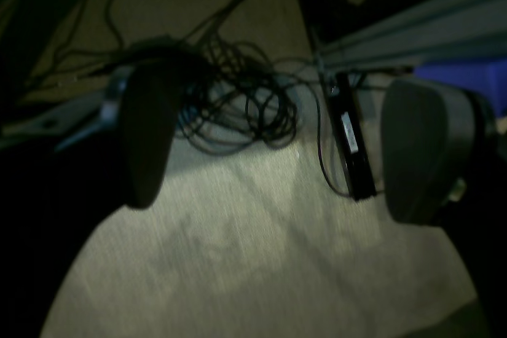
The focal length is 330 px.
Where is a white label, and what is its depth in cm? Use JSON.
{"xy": [346, 115], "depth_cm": 89.4}
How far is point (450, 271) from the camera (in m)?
1.10
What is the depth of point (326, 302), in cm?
106.1
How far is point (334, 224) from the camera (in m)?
1.01
